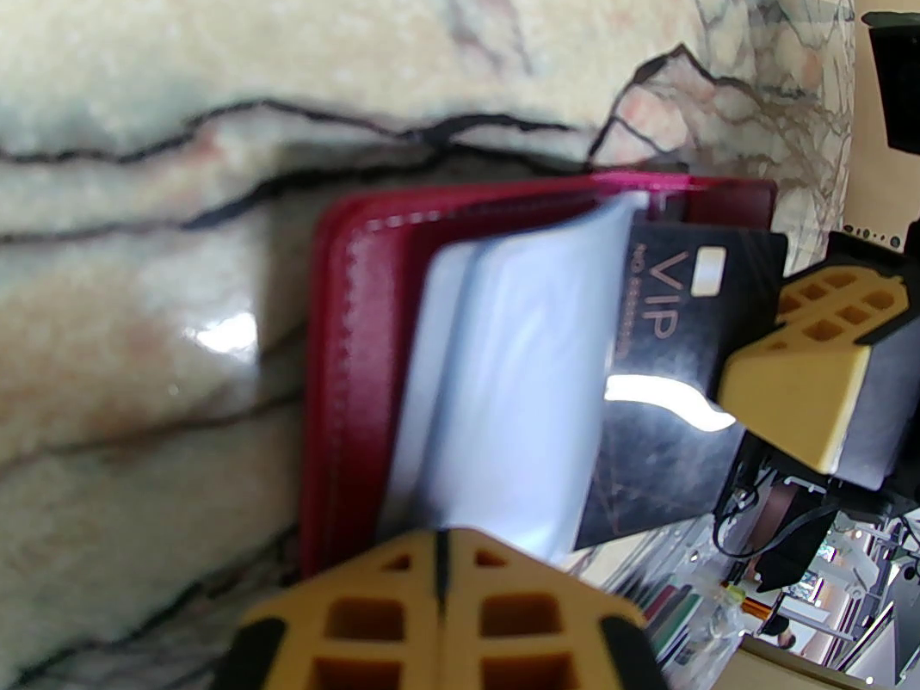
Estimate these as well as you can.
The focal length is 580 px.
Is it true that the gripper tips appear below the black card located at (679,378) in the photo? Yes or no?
Yes.
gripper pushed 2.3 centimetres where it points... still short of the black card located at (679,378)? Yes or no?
yes
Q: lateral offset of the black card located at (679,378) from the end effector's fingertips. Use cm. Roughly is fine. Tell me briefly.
Probably 6 centimetres right.
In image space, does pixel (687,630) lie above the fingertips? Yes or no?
No.
